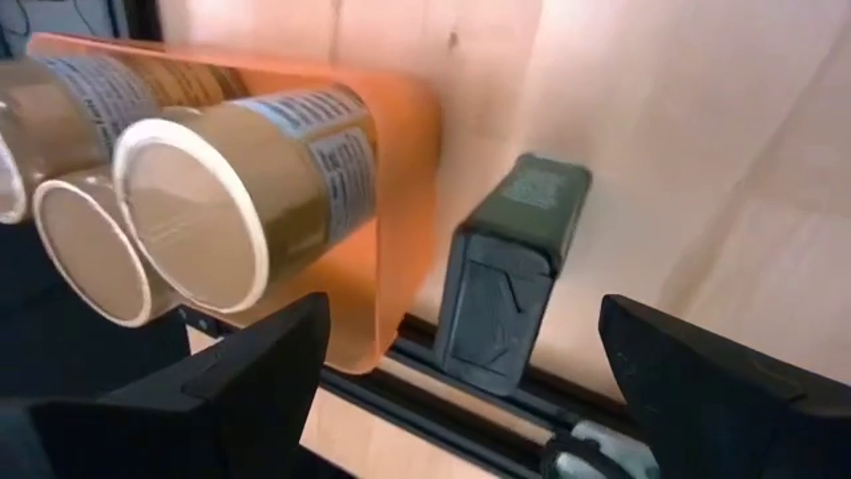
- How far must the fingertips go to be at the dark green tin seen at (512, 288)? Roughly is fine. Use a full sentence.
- The distance from the fingertips to the dark green tin seen at (512, 288) is 2 centimeters.
